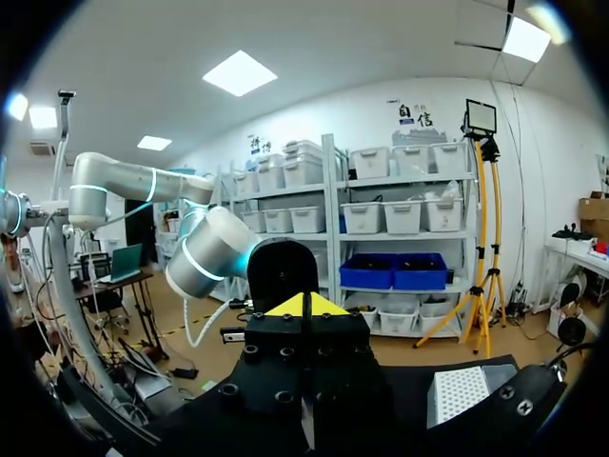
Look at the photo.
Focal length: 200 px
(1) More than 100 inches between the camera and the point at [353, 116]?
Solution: No
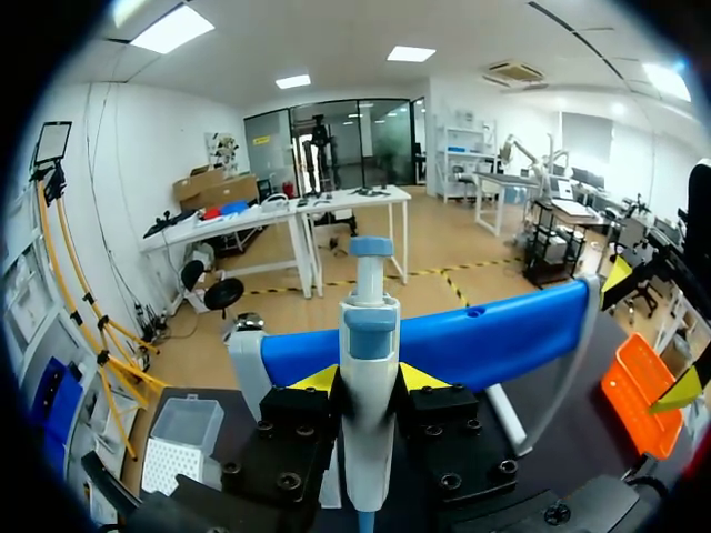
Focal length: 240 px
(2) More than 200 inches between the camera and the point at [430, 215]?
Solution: No
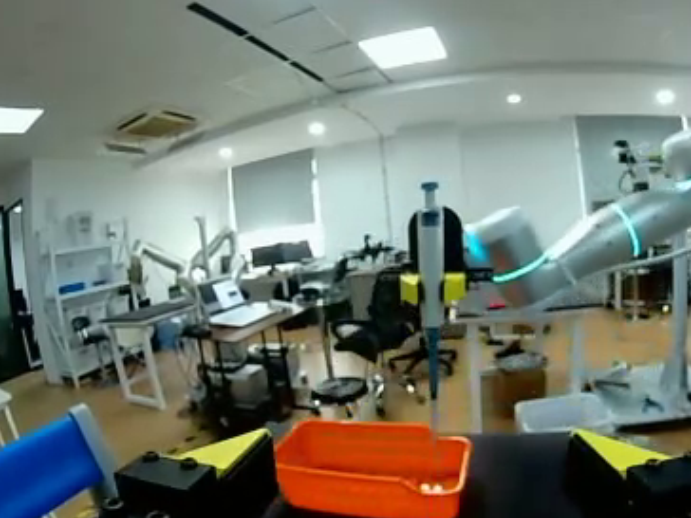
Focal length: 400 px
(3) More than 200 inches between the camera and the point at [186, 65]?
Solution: No
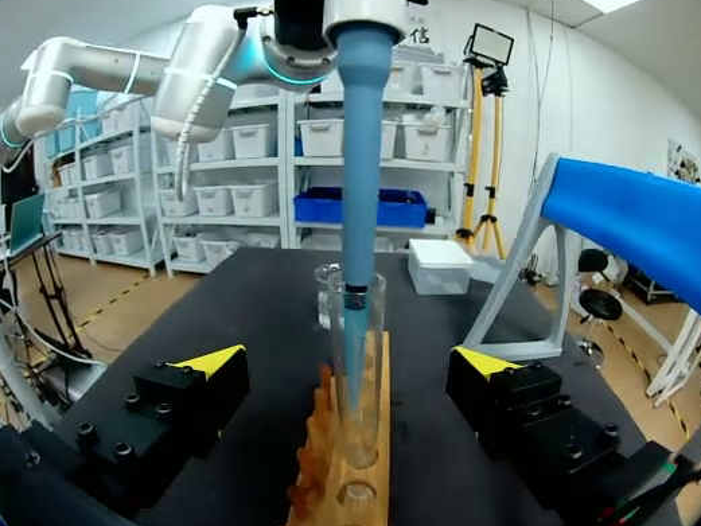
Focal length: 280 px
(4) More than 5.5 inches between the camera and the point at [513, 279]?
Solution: Yes
